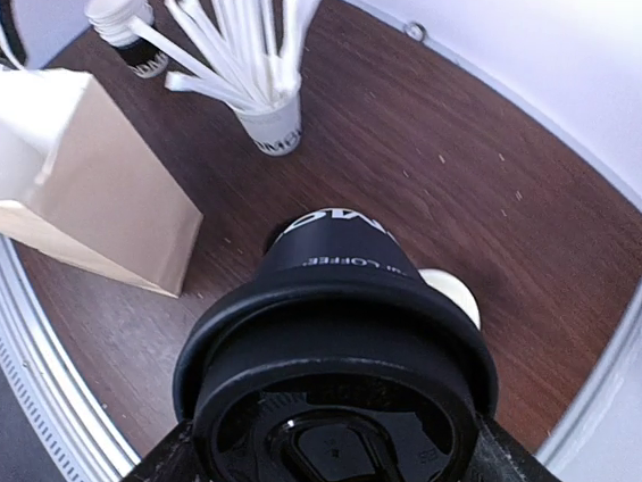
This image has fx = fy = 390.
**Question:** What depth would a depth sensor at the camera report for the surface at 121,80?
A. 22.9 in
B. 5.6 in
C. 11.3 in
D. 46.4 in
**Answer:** A

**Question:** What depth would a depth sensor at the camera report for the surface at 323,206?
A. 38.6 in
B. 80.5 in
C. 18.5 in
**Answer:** C

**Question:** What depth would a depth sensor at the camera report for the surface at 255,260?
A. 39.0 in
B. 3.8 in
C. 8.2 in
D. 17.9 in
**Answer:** D

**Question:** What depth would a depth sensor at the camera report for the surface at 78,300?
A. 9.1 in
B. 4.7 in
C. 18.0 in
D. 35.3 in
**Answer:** C

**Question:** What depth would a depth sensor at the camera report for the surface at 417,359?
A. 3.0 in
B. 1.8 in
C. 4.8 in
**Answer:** A

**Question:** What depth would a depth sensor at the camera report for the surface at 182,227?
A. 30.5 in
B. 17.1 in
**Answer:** B

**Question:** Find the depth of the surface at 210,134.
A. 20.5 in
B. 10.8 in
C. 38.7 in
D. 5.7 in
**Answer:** A

